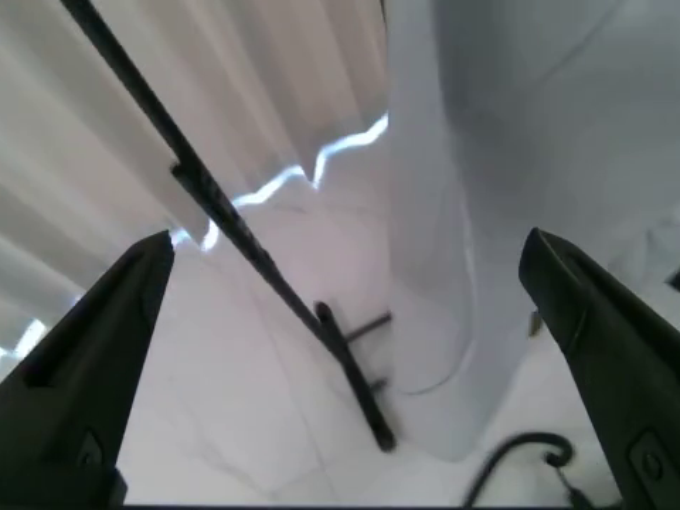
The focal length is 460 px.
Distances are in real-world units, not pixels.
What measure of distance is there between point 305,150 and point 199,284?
0.536m

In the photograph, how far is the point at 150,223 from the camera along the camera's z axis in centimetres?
140.9

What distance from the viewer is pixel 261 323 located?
50.04 inches

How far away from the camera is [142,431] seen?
1.179 metres

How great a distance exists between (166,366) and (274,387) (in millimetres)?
345

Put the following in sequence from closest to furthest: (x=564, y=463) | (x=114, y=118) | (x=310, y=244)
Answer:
(x=564, y=463)
(x=114, y=118)
(x=310, y=244)

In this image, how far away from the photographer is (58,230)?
126.4 centimetres

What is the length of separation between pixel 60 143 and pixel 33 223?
0.255m

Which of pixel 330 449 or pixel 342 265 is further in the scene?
pixel 342 265

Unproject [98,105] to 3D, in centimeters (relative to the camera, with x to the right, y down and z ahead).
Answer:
(-59.2, -36.6, 108.2)

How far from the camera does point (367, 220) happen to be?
53.61 inches

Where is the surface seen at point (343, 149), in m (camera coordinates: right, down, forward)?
(0.008, -0.353, 1.545)

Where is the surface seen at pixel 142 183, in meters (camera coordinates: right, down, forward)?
(-0.569, -0.206, 1.283)

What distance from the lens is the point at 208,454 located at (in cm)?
110.4

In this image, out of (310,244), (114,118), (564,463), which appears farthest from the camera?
(310,244)

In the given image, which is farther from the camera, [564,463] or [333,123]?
[333,123]

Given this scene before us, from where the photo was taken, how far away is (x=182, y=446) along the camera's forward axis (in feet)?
3.712

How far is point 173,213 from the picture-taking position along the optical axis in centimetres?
139.9

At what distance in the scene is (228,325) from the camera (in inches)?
50.85

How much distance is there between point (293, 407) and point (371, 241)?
0.499 meters

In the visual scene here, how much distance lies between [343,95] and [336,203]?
325 mm

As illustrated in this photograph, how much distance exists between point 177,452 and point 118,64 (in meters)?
1.017

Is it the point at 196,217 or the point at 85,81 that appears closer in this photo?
the point at 85,81
